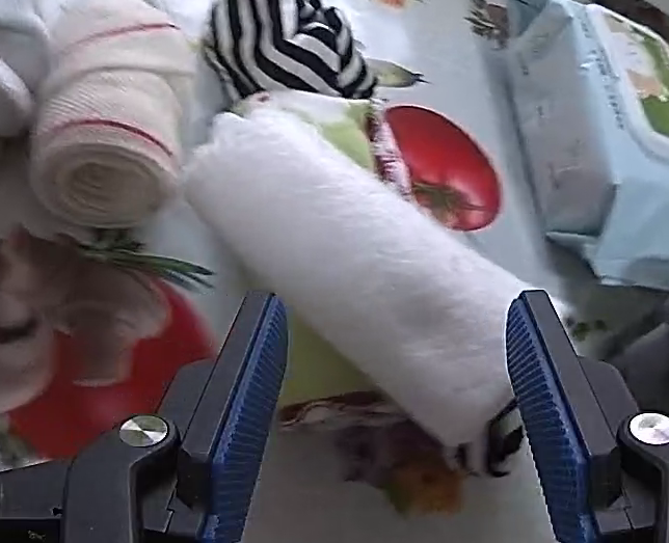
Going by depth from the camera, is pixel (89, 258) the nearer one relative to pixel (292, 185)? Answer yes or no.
No
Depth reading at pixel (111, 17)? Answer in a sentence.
Relative to the camera, pixel (111, 17) sits at a depth of 0.173 meters.
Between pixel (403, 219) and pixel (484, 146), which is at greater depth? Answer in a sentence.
Of the pair pixel (403, 219) and pixel (484, 146), the one farther out is pixel (484, 146).
